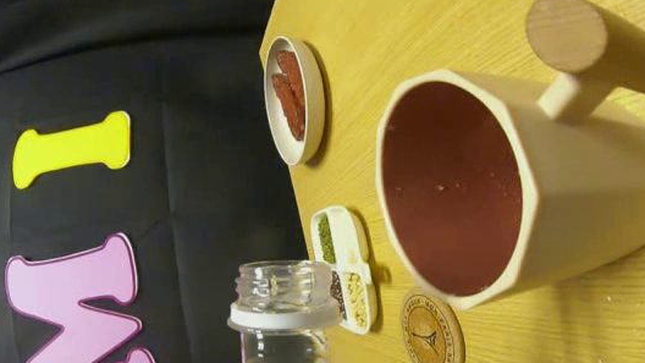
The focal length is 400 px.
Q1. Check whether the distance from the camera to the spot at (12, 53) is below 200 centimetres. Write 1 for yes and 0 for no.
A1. 1

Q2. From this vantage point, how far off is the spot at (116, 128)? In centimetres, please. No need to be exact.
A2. About 79 centimetres from the camera.

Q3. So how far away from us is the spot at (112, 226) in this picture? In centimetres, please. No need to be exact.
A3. Close to 69 centimetres.

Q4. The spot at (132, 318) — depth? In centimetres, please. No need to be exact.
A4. It's 62 centimetres away.

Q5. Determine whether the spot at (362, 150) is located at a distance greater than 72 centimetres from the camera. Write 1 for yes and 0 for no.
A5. 0

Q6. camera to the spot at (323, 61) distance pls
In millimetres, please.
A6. I'd say 548 millimetres.

